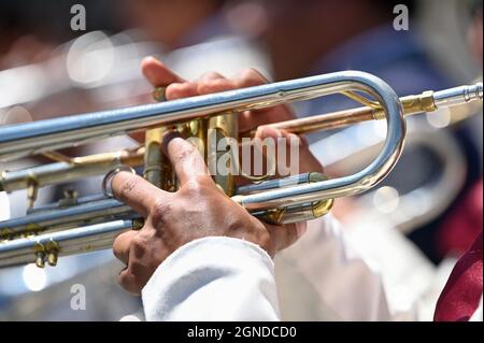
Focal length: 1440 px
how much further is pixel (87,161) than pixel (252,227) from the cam 0.29 meters
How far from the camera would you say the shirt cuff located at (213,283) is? 1.14 meters
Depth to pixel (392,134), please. 1.24 meters
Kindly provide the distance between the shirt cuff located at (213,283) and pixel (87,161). 0.39 meters
